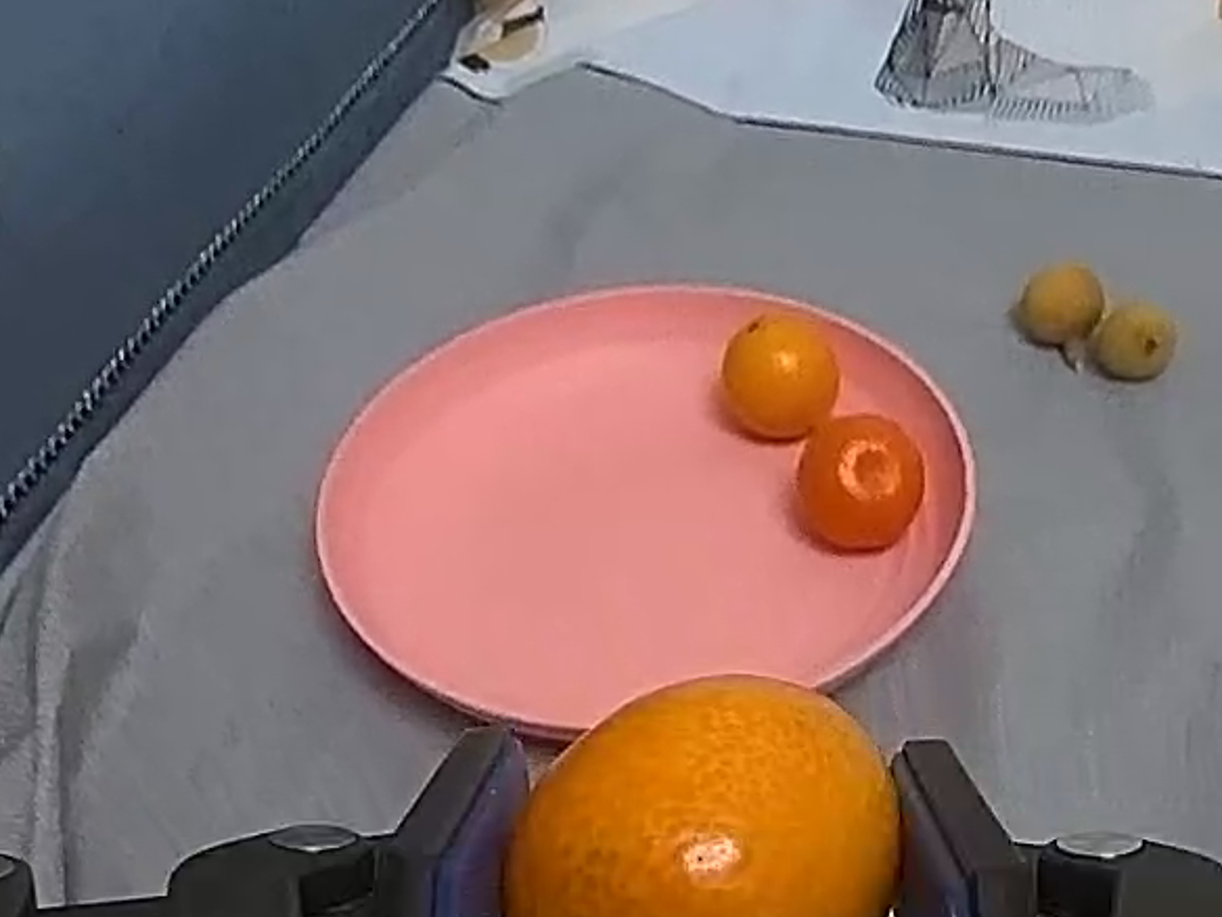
**Question:** how wide would u say the smooth orange located at <856, 482> is
Answer in a sentence.
**Answer:** My estimate is 3.8 centimetres.

**Question:** Depth-wise, the small orange located at <706, 859> or the pink plate: which comes first? Tell me briefly.
**Answer:** Looks like the small orange.

**Question:** Give me the depth of the smooth orange located at <856, 482>. Tell me briefly.
**Answer:** Maybe 46.2 centimetres.

